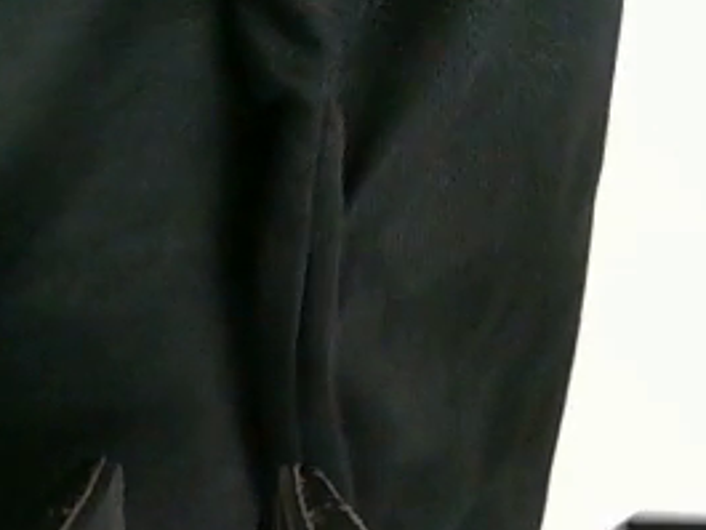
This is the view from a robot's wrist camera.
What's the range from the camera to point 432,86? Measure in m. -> It's 0.174m away.
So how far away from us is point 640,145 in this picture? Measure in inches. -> The camera is 9.8in from point 640,145.
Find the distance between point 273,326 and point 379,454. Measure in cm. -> They're about 5.1cm apart.
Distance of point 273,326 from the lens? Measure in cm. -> Point 273,326 sits about 16.7cm away.
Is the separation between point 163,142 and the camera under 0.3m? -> yes
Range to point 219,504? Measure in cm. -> I'd estimate 17.8cm.
